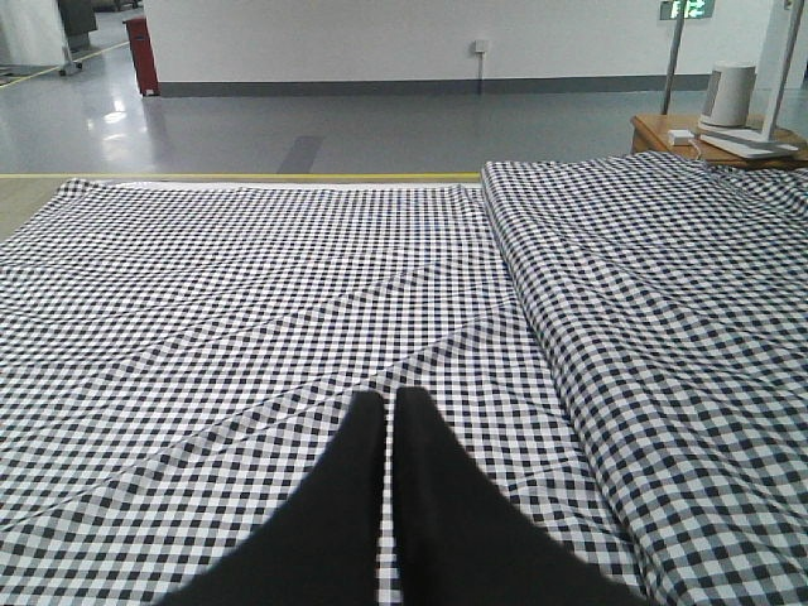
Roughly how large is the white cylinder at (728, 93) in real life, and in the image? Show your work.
True size ≈ 18.2 cm
Edge pixels: (721, 127), (735, 63)
Apparent size = √((735 − 721)² + (127 − 63)²) = 66 px
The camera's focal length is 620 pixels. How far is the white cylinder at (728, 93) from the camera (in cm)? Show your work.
Depth = focal length × true size ÷ apparent size = 620 × 18.2 ÷ 66 = 171.0 cm
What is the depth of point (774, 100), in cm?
161.8
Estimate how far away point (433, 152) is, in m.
3.552
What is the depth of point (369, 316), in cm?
100.1
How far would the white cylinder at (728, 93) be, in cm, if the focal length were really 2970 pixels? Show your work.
Depth = focal length × true size ÷ apparent size = 2970 × 18.2 ÷ 66 = 819.0 cm
